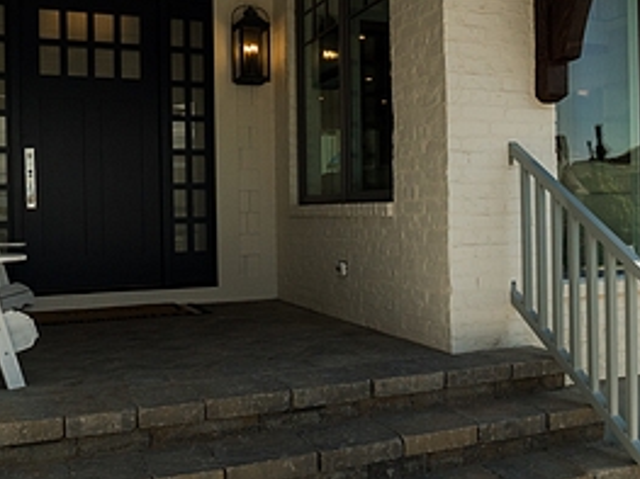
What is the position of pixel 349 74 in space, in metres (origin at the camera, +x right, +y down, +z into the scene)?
(0.19, -1.03, 4.59)

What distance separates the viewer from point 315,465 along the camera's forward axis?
265cm

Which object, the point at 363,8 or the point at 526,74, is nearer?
the point at 526,74

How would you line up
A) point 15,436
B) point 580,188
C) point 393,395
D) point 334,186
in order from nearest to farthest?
1. point 15,436
2. point 393,395
3. point 580,188
4. point 334,186

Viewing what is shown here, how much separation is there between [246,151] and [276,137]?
0.25 m

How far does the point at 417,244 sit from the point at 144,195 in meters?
2.56

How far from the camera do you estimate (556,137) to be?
3.74m

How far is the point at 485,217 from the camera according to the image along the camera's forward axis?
355 cm

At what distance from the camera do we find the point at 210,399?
9.37 ft

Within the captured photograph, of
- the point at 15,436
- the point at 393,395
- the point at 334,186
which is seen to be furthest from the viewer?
the point at 334,186

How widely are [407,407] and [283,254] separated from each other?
2790 millimetres

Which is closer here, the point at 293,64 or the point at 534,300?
the point at 534,300

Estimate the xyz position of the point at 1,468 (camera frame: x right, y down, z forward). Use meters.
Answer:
(-1.05, 0.75, 2.59)

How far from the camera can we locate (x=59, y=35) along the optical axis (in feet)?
17.6

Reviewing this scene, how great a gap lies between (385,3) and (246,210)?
2.25 metres

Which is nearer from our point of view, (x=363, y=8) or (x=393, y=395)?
(x=393, y=395)

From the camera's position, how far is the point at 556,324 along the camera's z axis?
3.27 m

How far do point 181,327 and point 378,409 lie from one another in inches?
73.4

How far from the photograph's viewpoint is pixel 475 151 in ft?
11.5

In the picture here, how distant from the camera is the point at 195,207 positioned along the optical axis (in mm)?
5738

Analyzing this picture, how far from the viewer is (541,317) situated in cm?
339

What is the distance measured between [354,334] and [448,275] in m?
0.83

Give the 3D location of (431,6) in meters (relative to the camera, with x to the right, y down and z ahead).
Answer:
(0.55, -1.14, 3.56)
